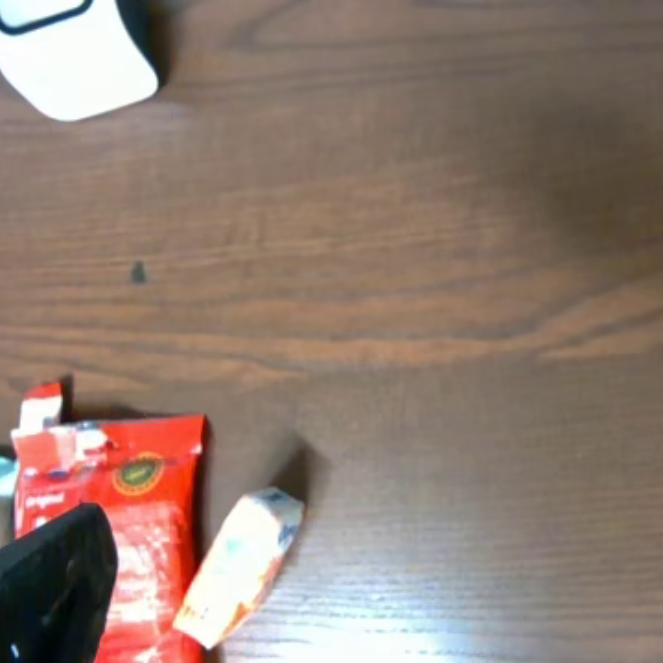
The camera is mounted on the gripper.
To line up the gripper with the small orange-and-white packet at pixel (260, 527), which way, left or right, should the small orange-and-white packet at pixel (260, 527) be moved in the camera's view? right
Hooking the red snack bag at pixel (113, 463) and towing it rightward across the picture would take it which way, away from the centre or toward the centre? toward the centre
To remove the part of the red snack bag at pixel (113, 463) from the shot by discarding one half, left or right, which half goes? left
